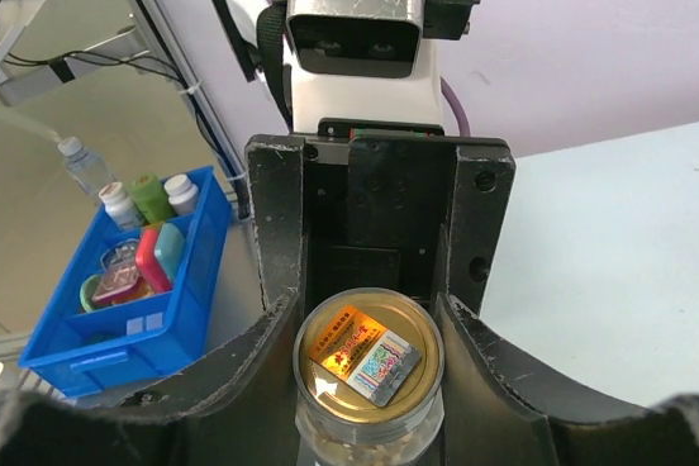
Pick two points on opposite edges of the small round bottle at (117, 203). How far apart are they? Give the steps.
Physical size ≈ 7.6 cm
Endpoints: (106, 186), (133, 228)
Size in the image = √((133 - 106)² + (228 - 186)²) = 50 px
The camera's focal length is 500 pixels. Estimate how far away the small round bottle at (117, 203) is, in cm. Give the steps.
Depth = focal length · physical size / size in the image = 500 · 7.6 / 50 = 76.0 cm
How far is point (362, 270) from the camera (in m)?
0.213
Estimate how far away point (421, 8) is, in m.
0.164
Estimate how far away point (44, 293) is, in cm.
98.5
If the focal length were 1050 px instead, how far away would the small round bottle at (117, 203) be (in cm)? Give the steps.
Depth = focal length · physical size / size in the image = 1050 · 7.6 / 50 = 159.6 cm
